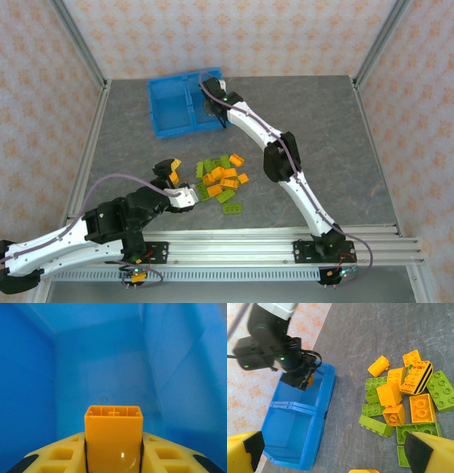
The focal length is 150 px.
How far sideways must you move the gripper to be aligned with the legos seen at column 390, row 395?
Right by 10.6 centimeters
